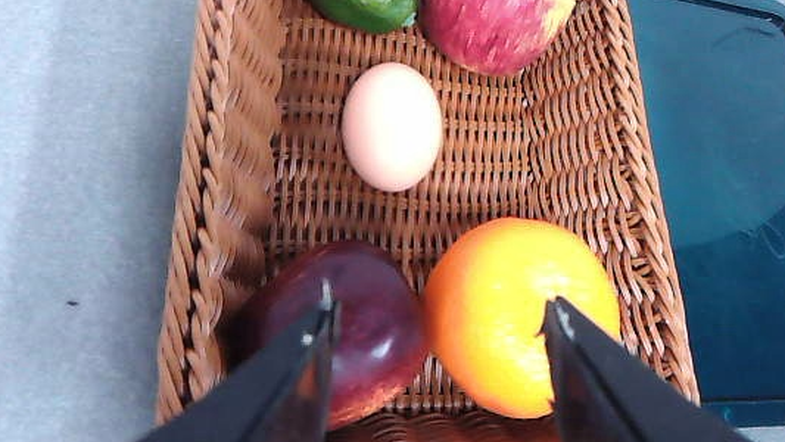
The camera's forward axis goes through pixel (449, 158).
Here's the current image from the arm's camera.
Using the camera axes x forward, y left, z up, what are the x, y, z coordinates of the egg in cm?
(28.0, 2.4, 1.7)
